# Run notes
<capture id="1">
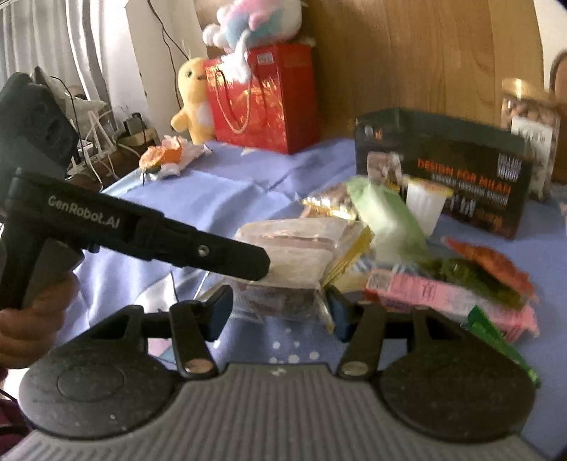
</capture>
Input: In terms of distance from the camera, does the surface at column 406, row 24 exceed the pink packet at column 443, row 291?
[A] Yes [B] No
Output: A
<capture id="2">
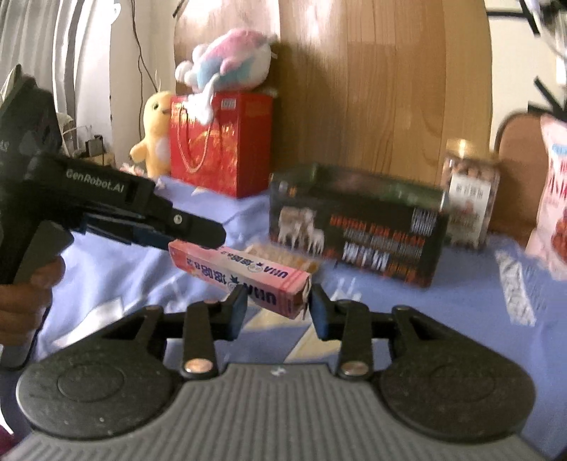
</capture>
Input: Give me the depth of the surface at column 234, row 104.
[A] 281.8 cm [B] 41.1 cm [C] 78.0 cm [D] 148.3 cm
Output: B
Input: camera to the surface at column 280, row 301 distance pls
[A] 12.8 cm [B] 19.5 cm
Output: A
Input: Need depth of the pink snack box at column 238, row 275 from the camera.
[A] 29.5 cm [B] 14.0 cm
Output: B
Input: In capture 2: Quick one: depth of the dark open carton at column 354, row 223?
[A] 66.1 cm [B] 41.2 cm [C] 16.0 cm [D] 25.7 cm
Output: D
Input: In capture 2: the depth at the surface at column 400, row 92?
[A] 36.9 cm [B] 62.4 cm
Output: A
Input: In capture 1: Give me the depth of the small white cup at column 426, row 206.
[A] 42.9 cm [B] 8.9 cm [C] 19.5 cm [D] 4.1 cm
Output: C
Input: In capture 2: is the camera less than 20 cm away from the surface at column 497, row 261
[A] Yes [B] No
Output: B
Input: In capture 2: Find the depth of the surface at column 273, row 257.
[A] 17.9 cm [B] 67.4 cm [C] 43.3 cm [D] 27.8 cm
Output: D
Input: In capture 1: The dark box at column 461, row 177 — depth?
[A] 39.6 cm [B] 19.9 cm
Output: B
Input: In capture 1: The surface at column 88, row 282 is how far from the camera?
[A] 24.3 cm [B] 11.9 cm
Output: A
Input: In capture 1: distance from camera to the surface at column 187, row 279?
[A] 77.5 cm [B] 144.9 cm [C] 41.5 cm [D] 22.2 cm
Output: D
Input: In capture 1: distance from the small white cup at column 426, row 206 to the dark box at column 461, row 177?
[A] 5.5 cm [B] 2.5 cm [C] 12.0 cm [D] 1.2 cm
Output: A
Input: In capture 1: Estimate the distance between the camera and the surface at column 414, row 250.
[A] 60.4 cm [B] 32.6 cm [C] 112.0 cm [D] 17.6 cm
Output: D
